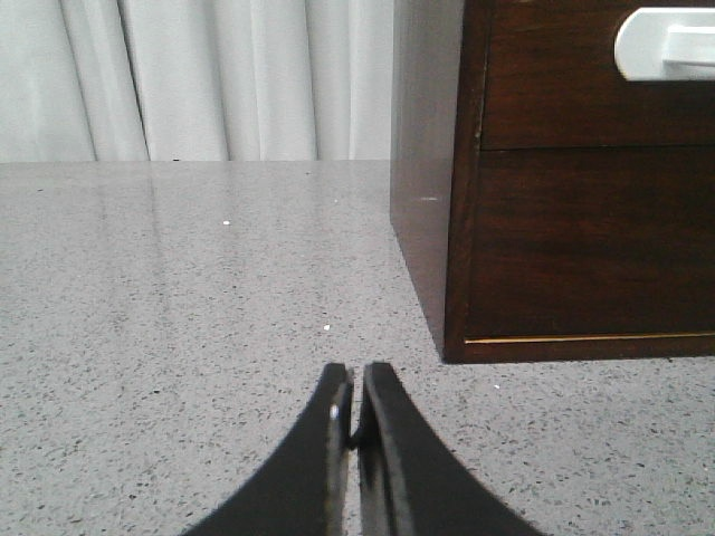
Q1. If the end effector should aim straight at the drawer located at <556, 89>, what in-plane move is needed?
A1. Just 91 mm right and 50 mm up.

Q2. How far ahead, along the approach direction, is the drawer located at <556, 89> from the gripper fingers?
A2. About 158 mm, forward only.

